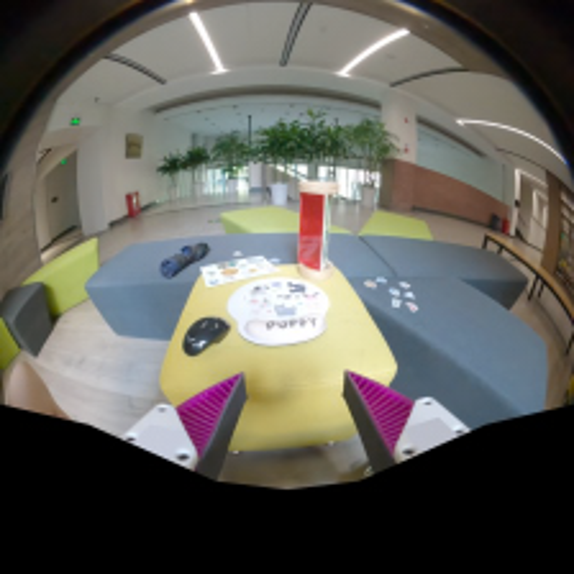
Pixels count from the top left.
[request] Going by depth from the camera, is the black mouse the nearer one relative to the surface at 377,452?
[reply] no
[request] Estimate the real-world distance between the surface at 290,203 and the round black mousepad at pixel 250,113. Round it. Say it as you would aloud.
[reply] not visible
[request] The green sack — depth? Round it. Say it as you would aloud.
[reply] not found
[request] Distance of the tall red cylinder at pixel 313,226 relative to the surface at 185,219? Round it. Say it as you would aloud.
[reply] three hundred fifty-five centimetres
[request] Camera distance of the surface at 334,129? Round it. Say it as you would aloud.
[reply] three hundred thirty-nine centimetres
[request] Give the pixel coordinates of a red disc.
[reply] can't see any red disc
